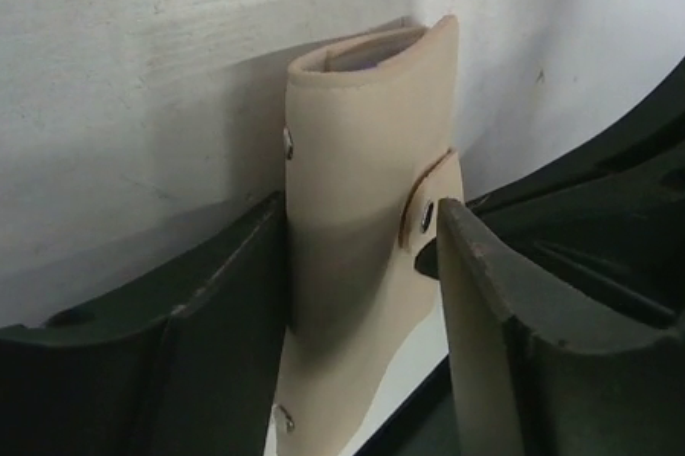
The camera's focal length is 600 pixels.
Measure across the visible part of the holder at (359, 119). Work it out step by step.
True size ≈ 11.2 cm
Edge pixels: (361, 419), (378, 31)
Size in pixels = √((378 − 361)² + (419 − 31)²) = 388 px
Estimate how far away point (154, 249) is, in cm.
12.4
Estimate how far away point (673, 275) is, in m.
0.185
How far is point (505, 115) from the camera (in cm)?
24.8
